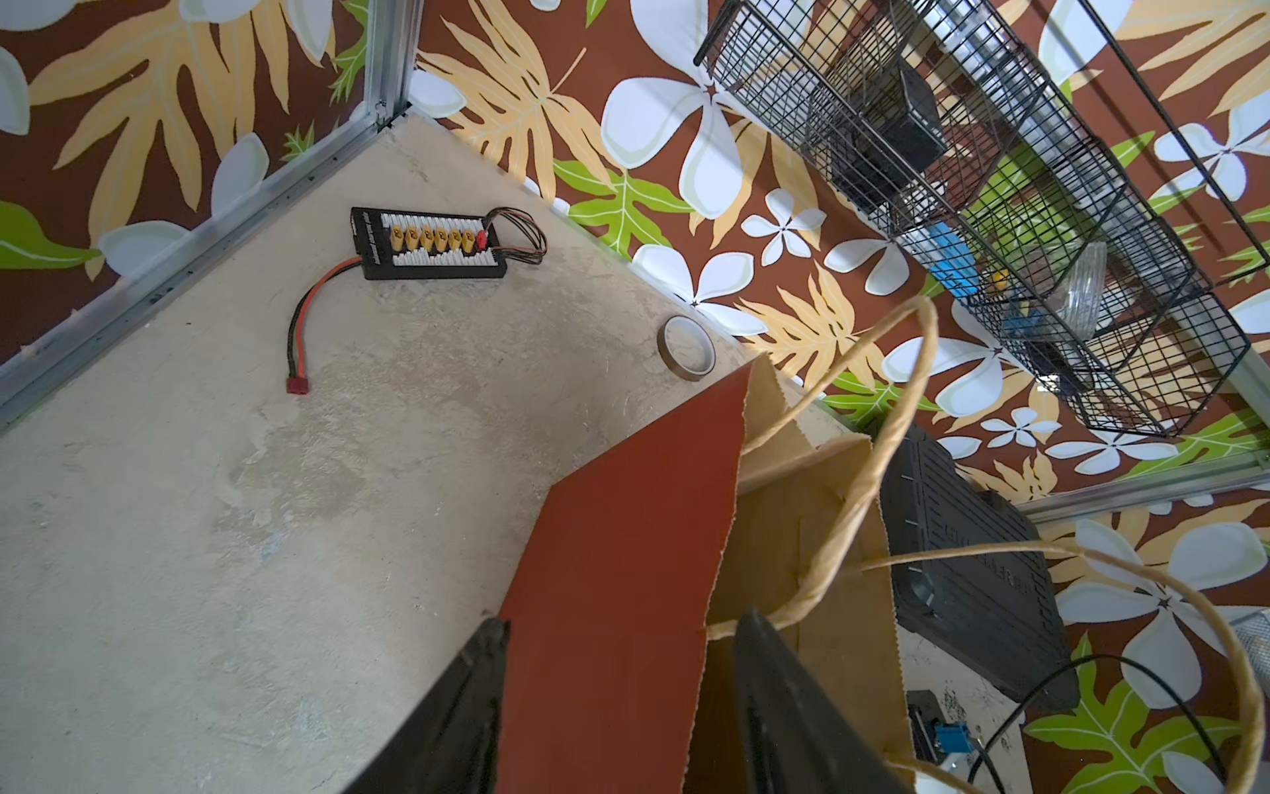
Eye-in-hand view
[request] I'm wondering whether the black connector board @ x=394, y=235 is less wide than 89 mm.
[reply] Yep
